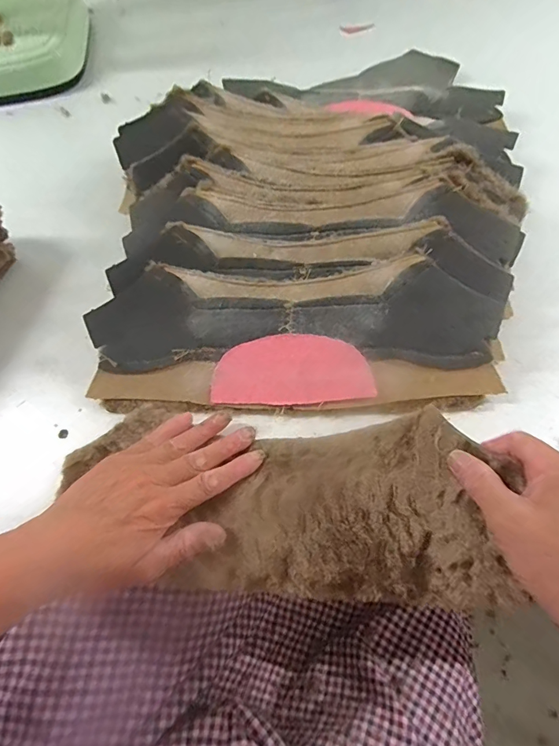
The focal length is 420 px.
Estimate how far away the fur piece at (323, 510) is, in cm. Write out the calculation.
Endpoints: (61, 486), (519, 489)
Real size ≈ 34.3 cm
Apparent size = √((519 - 61)² + (489 - 486)²) = 458 px
Depth = focal length × real size / apparent size = 420 × 34.3 / 458 = 31.5 cm
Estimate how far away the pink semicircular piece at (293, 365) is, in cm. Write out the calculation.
Endpoints: (211, 380), (375, 381)
Real size ≈ 14.1 cm
Apparent size = √((375 - 211)² + (381 - 380)²) = 164 px
Depth = focal length × real size / apparent size = 420 × 14.1 / 164 = 36.1 cm
